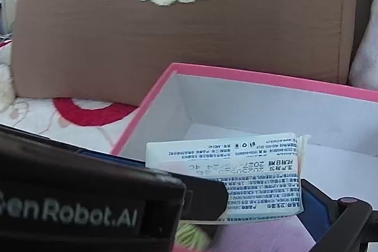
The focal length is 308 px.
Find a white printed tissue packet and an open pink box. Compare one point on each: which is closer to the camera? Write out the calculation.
White printed tissue packet: at (241, 160), depth ~ 13.3 cm
Open pink box: at (261, 77), depth ~ 33.9 cm
Compare the depths: 13.3 < 33.9
Answer: white printed tissue packet
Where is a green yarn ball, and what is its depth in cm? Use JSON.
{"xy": [191, 235], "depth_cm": 26.6}
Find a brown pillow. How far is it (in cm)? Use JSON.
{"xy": [178, 4], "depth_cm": 34.6}
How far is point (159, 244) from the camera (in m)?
0.068
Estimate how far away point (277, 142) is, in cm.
13.3
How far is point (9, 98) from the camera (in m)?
0.534
